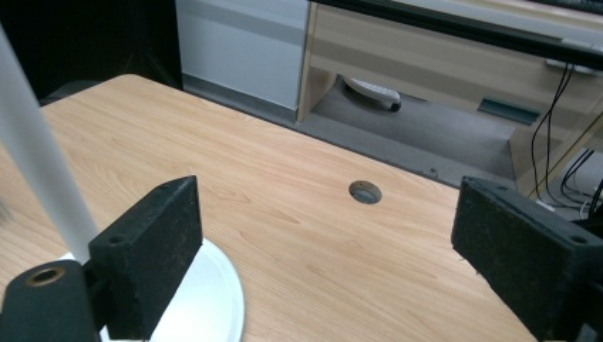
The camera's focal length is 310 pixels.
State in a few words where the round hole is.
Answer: In the light wooden tabletop.
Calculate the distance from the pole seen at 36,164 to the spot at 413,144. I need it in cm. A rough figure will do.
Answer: About 169 cm, straight-line.
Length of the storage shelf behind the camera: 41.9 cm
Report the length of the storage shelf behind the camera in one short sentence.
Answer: The storage shelf behind the camera is 41.9 cm long.
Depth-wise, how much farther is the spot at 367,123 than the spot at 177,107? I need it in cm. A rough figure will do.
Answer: by 121 cm
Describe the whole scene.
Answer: A light wood-grain surface fills most of the view, with two dark gripper jaws at the lower left and lower right. A white upright with a round white base stands at the left. Behind the surface are a grey floor and another piece of furniture with dark wires hanging at the right.
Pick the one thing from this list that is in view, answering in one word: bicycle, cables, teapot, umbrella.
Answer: Cables
